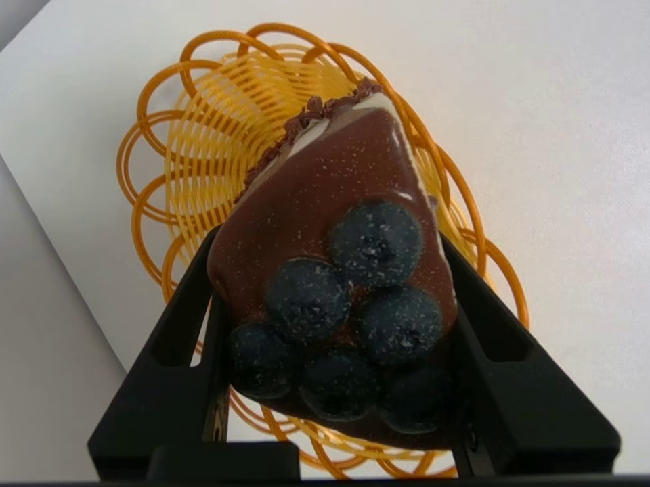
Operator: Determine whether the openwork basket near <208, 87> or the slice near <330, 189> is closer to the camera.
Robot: slice
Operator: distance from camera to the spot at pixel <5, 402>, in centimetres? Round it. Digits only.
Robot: 18
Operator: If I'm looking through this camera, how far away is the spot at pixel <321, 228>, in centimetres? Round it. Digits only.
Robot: 9
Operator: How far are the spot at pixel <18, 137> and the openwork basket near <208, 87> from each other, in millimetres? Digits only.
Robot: 146
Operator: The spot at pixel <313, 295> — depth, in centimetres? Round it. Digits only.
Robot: 9
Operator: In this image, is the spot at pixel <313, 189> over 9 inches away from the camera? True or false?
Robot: false
